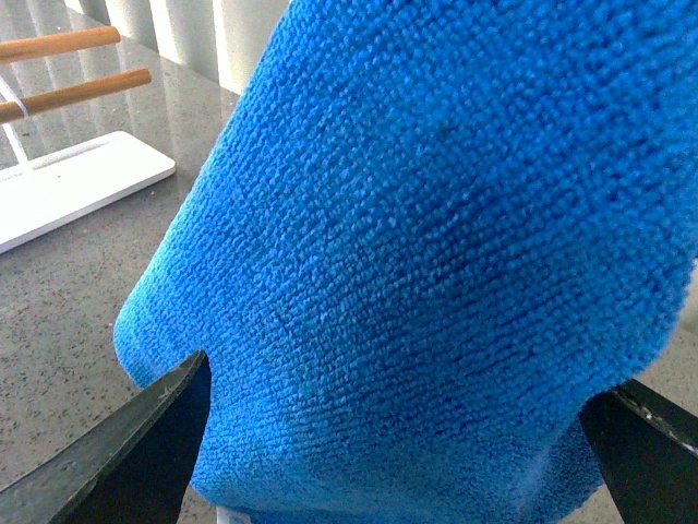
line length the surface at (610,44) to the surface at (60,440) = 0.339 m
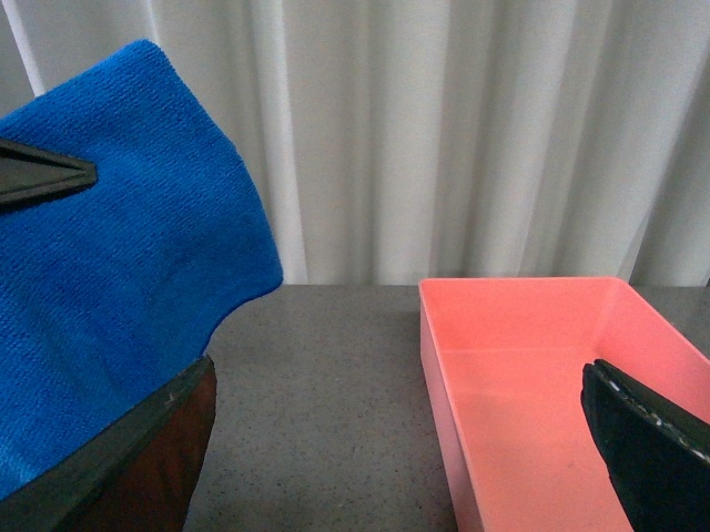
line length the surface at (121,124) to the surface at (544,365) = 0.514 m
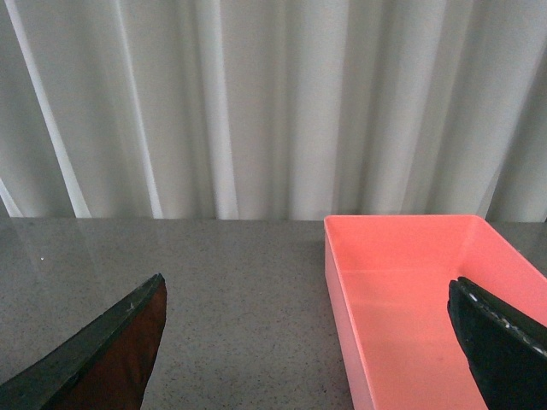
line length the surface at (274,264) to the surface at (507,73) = 0.483 m
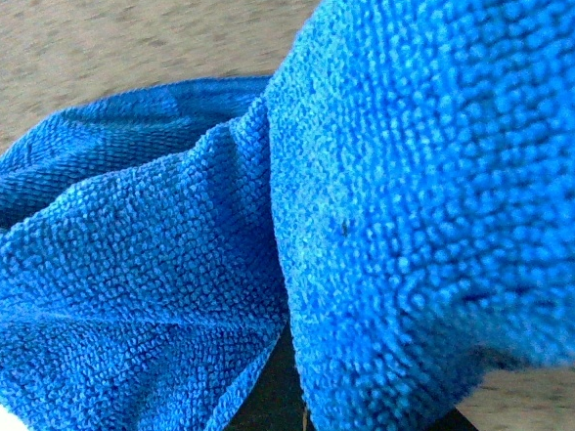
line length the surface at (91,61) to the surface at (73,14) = 0.025 m
